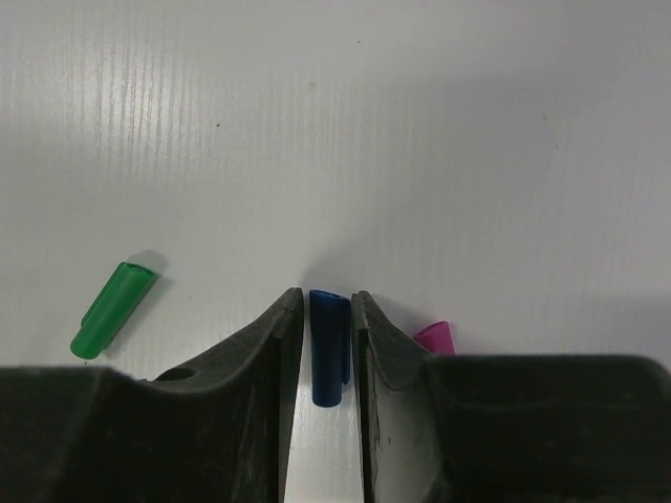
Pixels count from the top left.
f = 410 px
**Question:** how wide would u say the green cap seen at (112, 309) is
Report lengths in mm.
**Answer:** 14 mm or so.

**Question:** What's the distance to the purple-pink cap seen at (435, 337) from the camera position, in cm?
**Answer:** Estimated at 14.1 cm.

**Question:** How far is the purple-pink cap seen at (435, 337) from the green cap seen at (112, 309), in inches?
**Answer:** Around 4.6 in, point to point.

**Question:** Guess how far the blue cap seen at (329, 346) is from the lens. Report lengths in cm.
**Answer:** Estimated at 14.6 cm.

